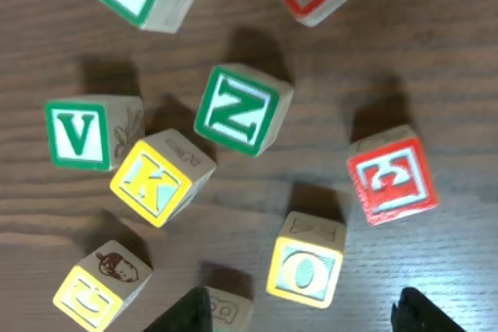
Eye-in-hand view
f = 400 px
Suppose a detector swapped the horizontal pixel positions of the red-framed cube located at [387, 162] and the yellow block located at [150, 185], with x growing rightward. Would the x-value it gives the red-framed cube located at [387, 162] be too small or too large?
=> too small
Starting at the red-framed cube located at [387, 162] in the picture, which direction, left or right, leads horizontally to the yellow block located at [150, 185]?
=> left
